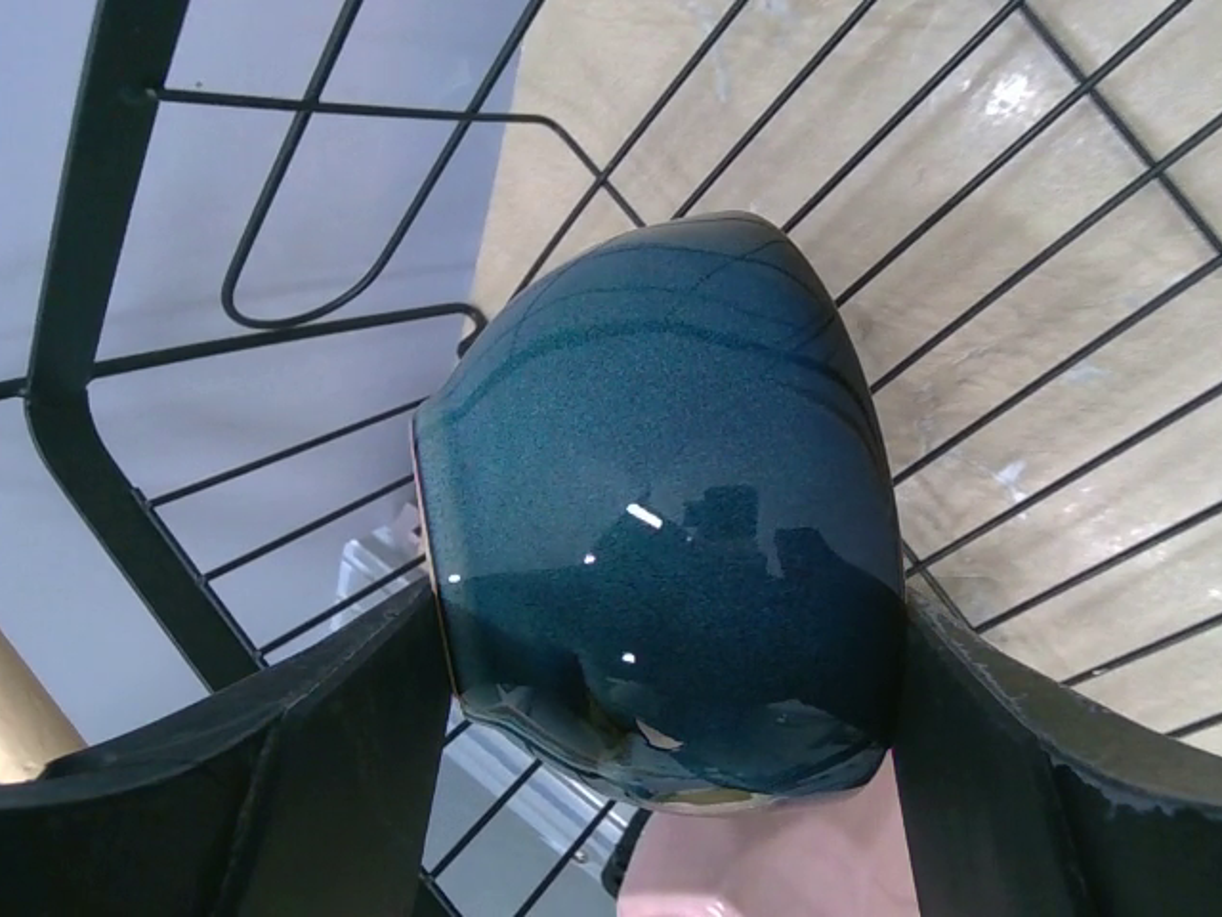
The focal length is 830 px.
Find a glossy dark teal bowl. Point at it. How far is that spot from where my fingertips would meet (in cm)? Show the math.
Where the fingertips would meet: pixel (674, 598), depth ≈ 14.8 cm
Glossy dark teal bowl: pixel (655, 501), depth ≈ 11.5 cm
Ahead = object depth − fingertip depth = 11.5 − 14.8 = -3.3 cm
Right of the fingertips ≈ -0.1 cm
Down from the fingertips ≈ -1.9 cm
Distance = √(ahead² + right² + down²) = √((-3.3)² + (-0.1)² + (-1.9)²) = 3.8 cm
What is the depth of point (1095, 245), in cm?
22.2
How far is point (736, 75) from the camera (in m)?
0.25
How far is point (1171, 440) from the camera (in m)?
0.23
